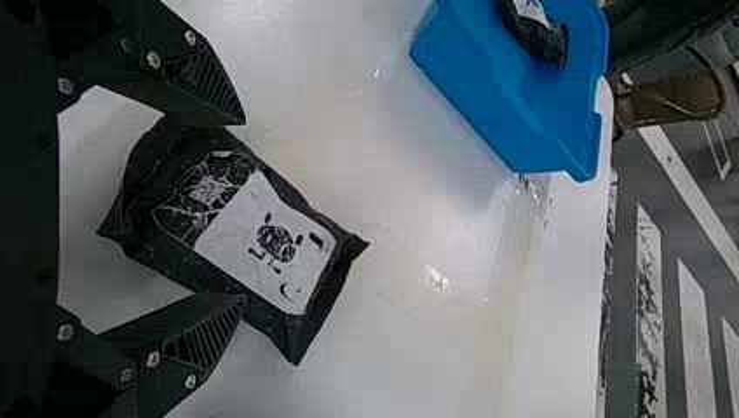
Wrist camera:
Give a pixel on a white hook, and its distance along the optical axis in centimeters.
no white hook in this image
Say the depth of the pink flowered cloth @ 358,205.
no pink flowered cloth in view
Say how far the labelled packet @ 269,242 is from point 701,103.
around 223.6 cm
